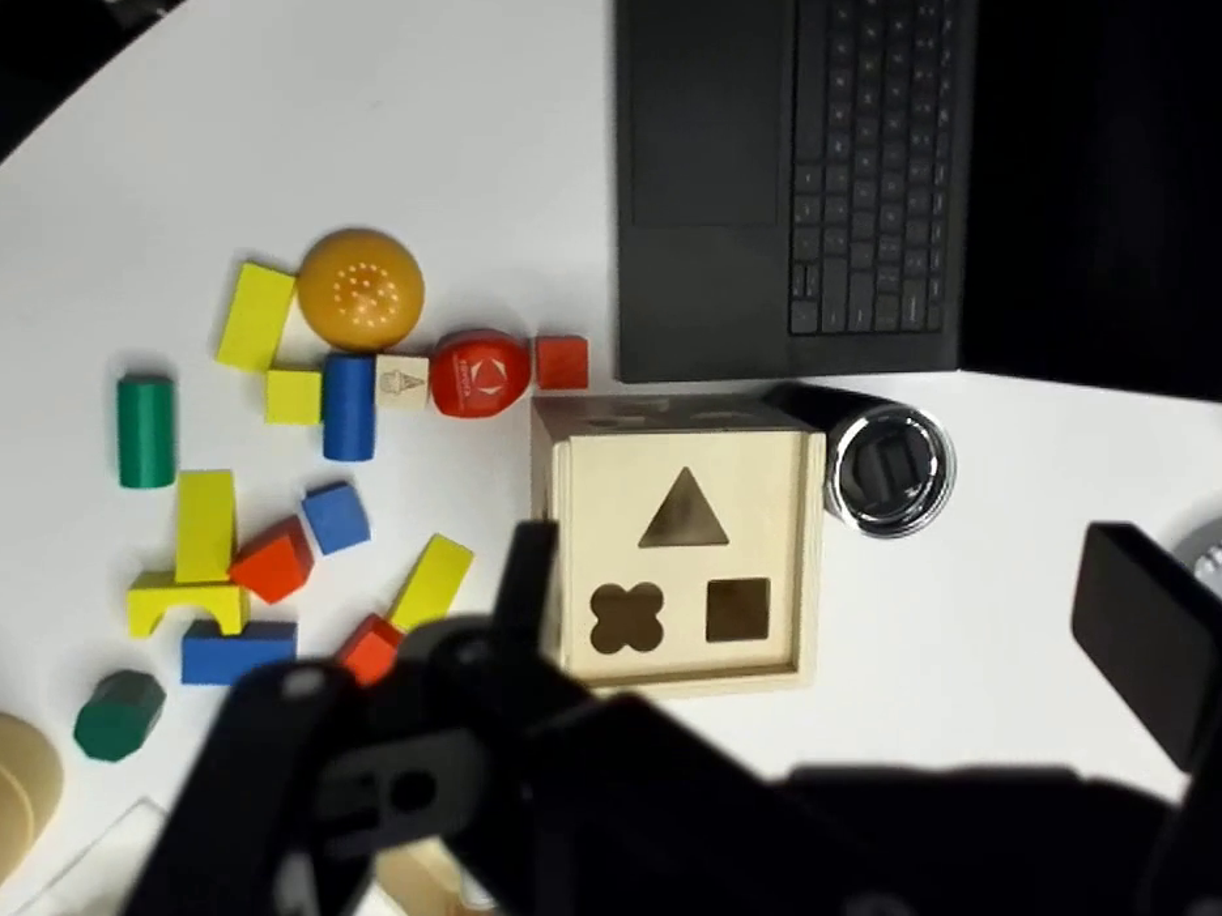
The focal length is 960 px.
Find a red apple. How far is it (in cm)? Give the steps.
Location: (480, 373)
Edge pixels: (429, 374), (531, 374)
Apparent size = 531 - 429 = 102 px
Physical size: about 5.7 cm
Distance = focal length * physical size / apparent size = 960 * 5.7 / 102 = 53.6 cm
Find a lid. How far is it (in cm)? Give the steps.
Location: (686, 565)
Edge pixels: (686, 433), (686, 687)
Apparent size = 687 - 433 = 254 px
Physical size: about 13.3 cm
Distance = focal length * physical size / apparent size = 960 * 13.3 / 254 = 50.3 cm
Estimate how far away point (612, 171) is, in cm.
57.4
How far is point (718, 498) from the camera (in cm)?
48.6
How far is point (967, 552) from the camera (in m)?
0.674
